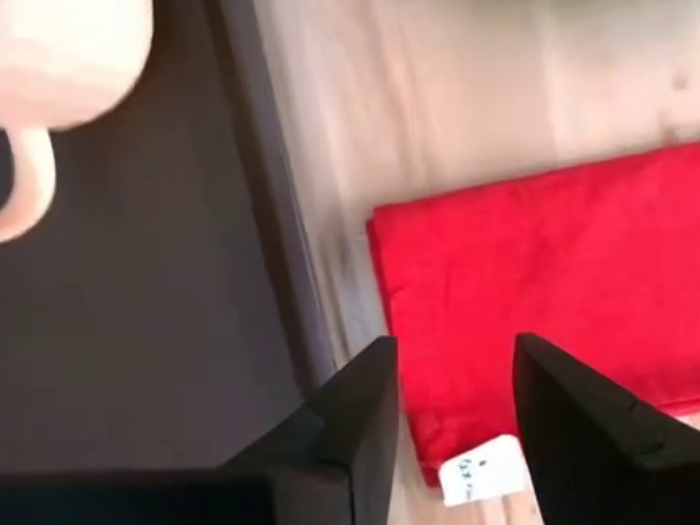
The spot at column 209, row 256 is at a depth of 22 centimetres.
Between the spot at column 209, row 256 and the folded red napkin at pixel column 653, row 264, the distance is 18 centimetres.
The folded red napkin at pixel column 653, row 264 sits 20 centimetres from the camera.
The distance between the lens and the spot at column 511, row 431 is 21 centimetres.
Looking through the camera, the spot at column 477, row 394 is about 21 centimetres away.
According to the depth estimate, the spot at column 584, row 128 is 20 centimetres from the camera.
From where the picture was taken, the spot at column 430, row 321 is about 21 centimetres away.
